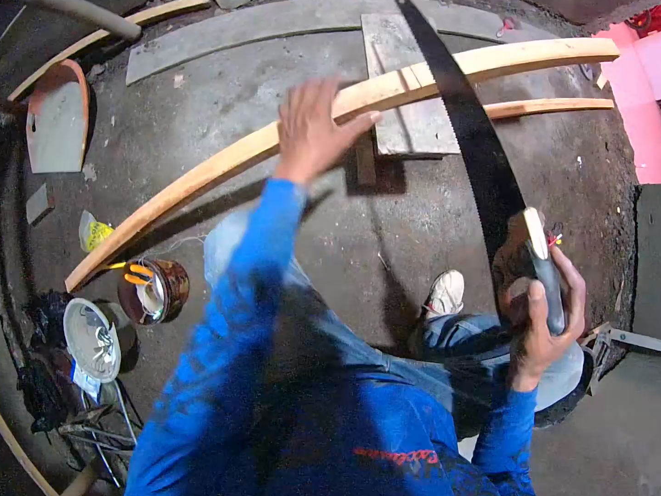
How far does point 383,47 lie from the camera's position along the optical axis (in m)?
0.415

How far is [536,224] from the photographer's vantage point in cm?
21.5

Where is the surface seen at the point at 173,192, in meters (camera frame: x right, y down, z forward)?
(-0.309, -0.107, 0.486)

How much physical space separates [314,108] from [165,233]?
54.0 centimetres

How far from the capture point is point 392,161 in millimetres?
700

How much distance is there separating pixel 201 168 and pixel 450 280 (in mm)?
646

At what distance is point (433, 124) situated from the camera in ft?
1.403

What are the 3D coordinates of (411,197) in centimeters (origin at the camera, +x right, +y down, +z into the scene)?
(21.8, -13.6, 73.1)

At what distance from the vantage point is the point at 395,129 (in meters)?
0.430

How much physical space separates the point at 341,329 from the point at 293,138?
1.063 ft

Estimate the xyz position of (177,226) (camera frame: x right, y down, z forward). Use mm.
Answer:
(-393, -55, 646)

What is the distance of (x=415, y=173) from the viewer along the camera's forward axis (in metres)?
0.723

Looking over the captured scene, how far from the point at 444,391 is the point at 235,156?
52.4 centimetres

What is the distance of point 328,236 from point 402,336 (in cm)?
34.9

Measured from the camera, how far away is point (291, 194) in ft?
1.109

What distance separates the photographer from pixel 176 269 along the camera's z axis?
64.7 cm

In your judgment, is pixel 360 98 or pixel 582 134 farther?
pixel 582 134

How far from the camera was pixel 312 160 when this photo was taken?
338mm

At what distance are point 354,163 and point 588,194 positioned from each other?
3.125 feet
